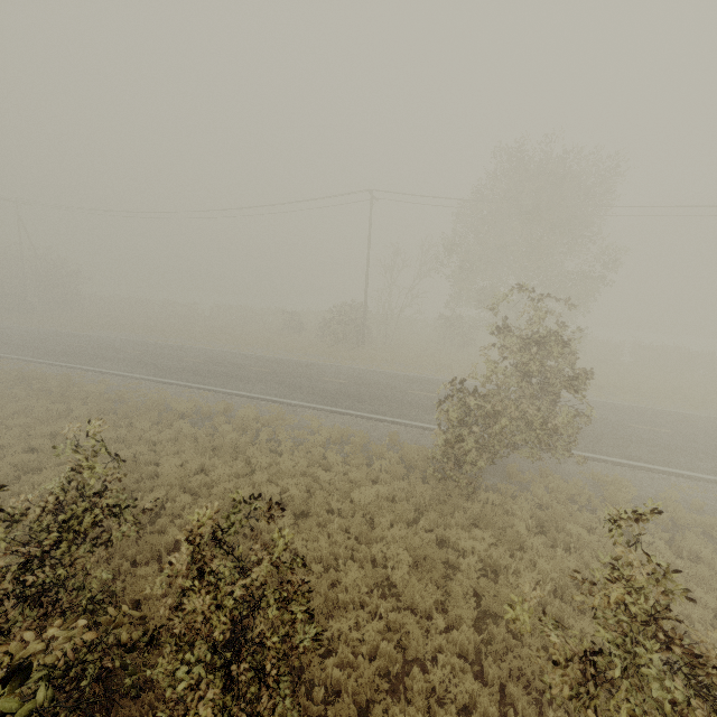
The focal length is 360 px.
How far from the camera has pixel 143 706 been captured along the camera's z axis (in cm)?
523

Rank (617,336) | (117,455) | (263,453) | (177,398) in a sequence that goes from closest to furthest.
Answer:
(117,455)
(263,453)
(177,398)
(617,336)

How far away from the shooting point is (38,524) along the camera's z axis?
4.56m

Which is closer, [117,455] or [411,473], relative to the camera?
[117,455]

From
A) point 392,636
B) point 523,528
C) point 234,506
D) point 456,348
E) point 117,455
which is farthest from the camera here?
point 456,348

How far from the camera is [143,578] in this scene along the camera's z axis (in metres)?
7.71

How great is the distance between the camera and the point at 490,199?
25172 mm

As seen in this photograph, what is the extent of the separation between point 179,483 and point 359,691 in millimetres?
7493

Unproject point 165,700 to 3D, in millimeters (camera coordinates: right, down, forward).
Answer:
(-3079, 5452, 5711)

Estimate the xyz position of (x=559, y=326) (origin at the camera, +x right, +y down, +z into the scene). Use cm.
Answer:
(652, -104, 1162)

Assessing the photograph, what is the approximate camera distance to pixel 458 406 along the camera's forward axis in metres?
9.95

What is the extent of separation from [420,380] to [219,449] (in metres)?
12.1

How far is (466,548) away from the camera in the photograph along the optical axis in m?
8.45

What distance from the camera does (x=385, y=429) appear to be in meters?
15.1

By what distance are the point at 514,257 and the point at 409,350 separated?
409 inches

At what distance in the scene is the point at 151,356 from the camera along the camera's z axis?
77.7ft

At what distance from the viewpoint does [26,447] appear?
12.5m

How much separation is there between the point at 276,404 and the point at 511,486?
10.8m

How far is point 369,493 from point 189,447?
21.6 ft

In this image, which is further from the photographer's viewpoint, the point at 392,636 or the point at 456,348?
the point at 456,348

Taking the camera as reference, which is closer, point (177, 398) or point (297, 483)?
point (297, 483)
